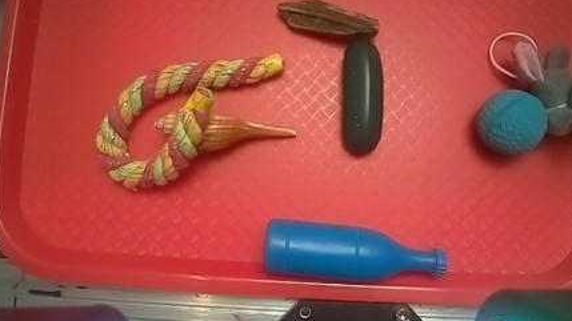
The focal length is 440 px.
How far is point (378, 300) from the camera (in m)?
0.271
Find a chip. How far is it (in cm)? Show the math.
Location: (328, 19)
Opposite edges: (277, 7), (377, 31)
Size in the image = sqrt((377 - 277)^2 + (31 - 7)^2) = 103 px
Physical size ≈ 6.8 cm
Distance = focal length * physical size / size in the image = 440 * 6.8 / 103 = 29.0 cm
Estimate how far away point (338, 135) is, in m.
0.292
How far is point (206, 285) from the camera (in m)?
0.275
